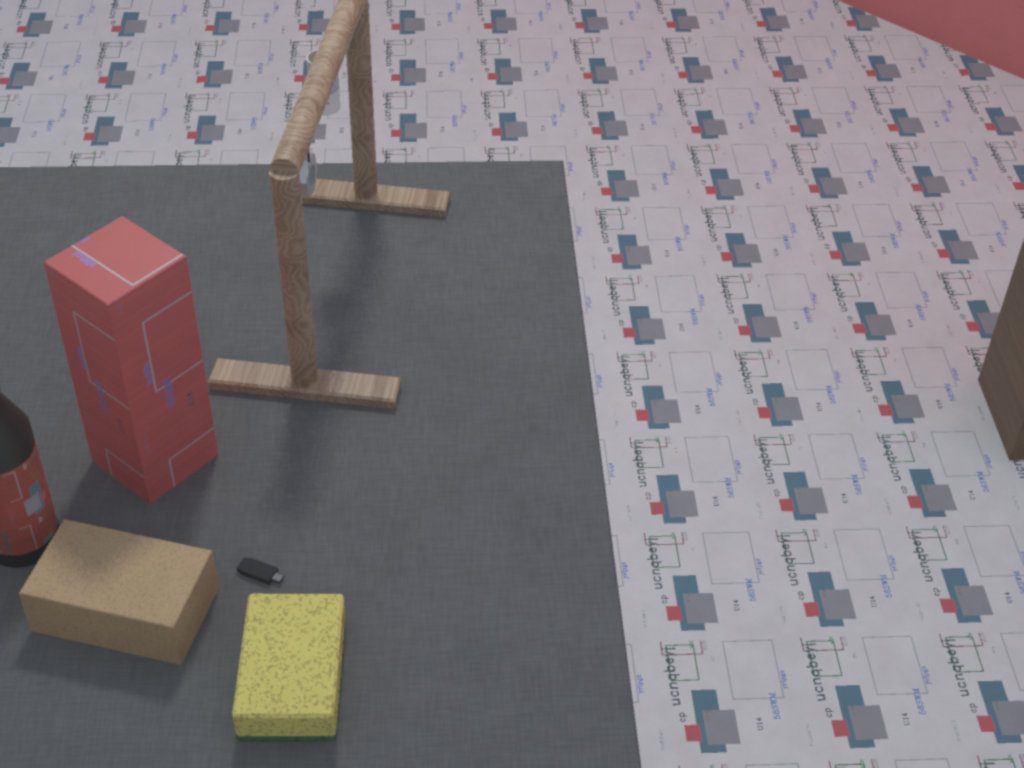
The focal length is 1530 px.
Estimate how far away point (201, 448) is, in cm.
122.3
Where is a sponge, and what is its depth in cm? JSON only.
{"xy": [290, 668], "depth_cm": 105.9}
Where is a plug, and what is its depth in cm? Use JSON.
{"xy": [259, 571], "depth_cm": 115.2}
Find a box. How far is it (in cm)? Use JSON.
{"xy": [134, 356], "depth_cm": 110.8}
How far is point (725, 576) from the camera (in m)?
2.32
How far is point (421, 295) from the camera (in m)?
1.39
